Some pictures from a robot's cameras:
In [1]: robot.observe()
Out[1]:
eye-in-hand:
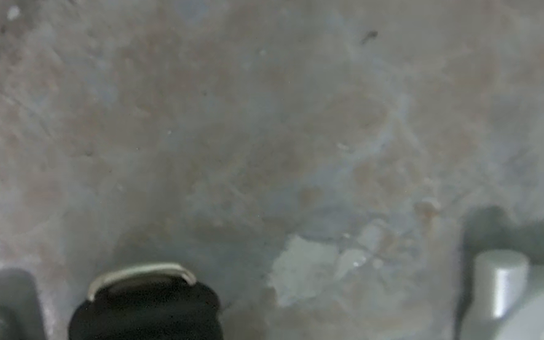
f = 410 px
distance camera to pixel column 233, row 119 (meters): 0.087
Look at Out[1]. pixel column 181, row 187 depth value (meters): 0.087
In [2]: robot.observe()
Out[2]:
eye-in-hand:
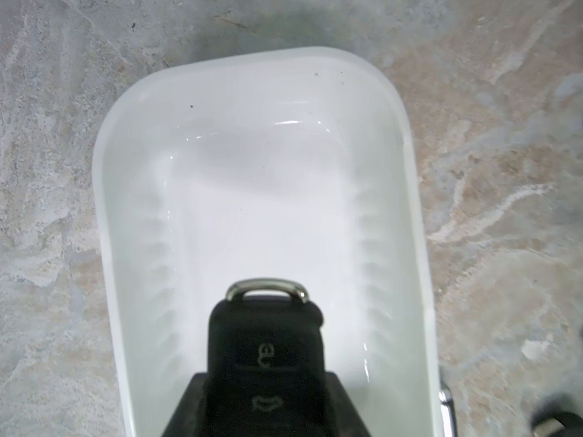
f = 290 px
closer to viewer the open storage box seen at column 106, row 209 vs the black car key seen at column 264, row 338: black car key
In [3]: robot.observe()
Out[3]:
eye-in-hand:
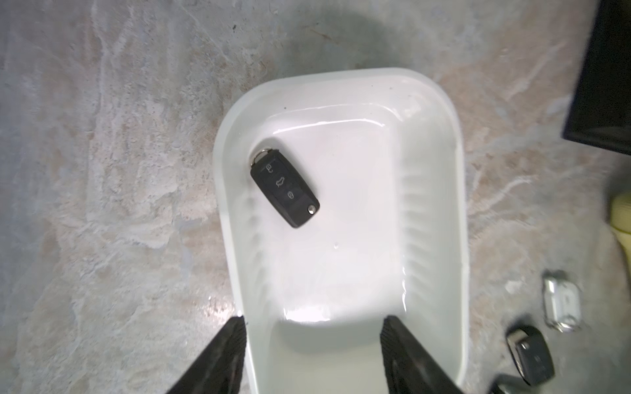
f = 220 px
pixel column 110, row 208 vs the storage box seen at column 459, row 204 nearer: storage box seen at column 459, row 204
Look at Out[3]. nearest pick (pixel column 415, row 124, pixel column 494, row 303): pixel column 415, row 124
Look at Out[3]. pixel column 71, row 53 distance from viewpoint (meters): 0.174
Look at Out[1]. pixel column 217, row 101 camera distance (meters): 0.086
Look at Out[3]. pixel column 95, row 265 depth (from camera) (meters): 0.195
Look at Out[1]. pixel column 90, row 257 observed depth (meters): 0.083
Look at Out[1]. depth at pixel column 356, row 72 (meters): 0.093
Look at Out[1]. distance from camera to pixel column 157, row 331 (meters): 0.075
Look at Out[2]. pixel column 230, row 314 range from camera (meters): 0.080
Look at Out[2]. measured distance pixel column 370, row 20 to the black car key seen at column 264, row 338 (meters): 0.223
